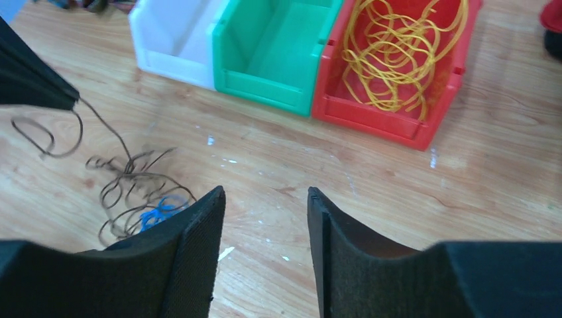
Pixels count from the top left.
Determine if the end effector, advanced 20 cm along its pointing direction, would still be short of the white bin located at (x=172, y=23). Reply YES or NO. -> YES
which way to nudge the arm for the white bin located at (x=172, y=23), left or right
Reply in plain English. -> It's left for the white bin located at (x=172, y=23).
